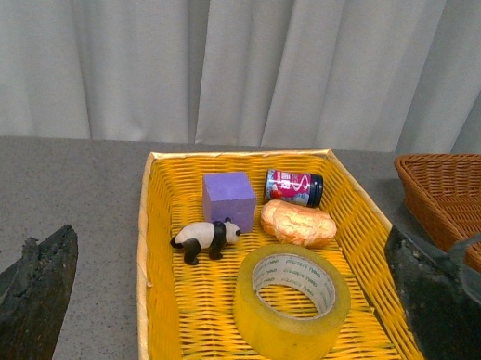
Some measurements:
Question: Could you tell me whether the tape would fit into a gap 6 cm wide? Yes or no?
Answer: No

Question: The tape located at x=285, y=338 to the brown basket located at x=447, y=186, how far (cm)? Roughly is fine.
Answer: Between the tape located at x=285, y=338 and the brown basket located at x=447, y=186, the distance is 43 cm.

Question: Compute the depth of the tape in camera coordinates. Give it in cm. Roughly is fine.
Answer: The tape appears at a camera distance of 33 cm.

